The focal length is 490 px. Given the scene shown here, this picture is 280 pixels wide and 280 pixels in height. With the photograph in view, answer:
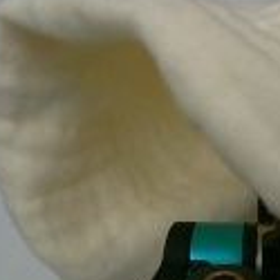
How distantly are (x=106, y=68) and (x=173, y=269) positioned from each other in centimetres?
5.6

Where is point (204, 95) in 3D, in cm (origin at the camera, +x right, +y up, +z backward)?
(1.1, 0.8, -8.4)

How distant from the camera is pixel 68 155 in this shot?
5.36 inches

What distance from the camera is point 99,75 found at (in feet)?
0.40

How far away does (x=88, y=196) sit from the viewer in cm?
14.5

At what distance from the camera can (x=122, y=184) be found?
14.6 cm

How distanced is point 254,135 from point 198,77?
0.047 ft

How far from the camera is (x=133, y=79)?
126mm

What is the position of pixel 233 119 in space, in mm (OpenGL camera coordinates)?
(16, 3, -82)

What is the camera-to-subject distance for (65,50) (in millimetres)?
114

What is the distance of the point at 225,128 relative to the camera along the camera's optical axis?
8.2cm

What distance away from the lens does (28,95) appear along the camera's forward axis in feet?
0.40

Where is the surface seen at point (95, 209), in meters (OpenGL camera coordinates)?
(-0.012, -0.020, -0.146)

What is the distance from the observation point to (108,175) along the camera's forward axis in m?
0.14
